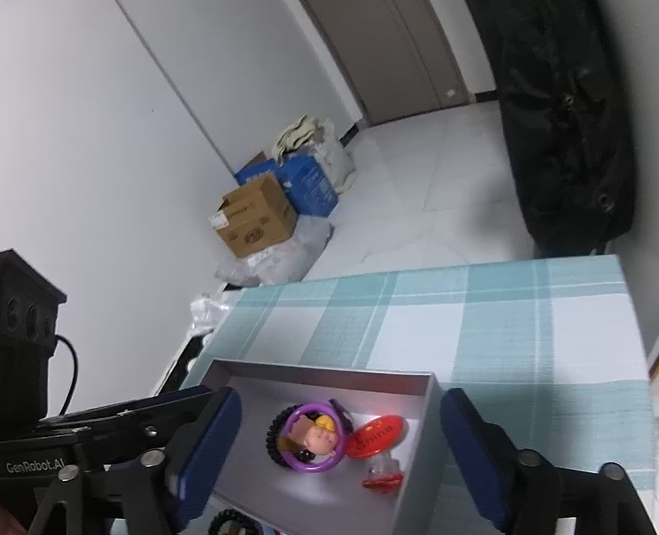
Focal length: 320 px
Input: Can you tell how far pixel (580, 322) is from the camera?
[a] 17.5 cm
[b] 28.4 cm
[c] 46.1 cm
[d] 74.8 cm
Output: a
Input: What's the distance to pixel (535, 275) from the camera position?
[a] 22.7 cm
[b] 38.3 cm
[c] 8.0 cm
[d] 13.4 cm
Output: a
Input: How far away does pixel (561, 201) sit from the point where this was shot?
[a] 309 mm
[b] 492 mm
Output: a
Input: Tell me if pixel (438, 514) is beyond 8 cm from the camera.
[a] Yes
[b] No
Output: a
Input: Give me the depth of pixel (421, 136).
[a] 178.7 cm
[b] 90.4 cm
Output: a
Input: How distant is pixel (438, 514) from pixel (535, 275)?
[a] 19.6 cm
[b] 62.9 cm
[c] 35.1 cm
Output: a
